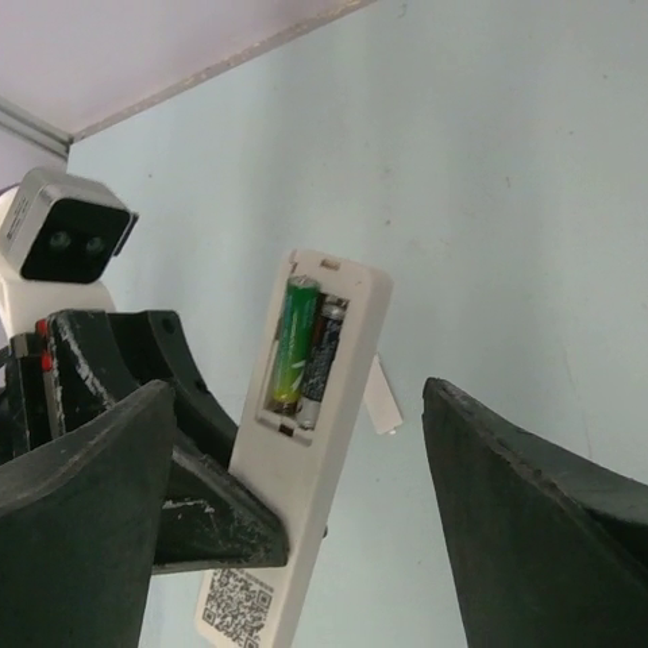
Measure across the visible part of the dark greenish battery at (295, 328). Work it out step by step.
Real span ~ 4.6 cm
Edges: (278, 412), (306, 277)
Span in the image = sqrt((306 - 278)**2 + (412 - 277)**2) = 138 px
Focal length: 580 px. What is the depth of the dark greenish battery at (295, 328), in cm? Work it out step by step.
Distance = focal length * real span / span in the image = 580 * 4.6 / 138 = 19.3 cm
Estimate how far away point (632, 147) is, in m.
0.407
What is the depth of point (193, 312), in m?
0.624
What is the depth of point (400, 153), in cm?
52.1
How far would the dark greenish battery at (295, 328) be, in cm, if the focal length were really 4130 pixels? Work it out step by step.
Distance = focal length * real span / span in the image = 4130 * 4.6 / 138 = 137.7 cm
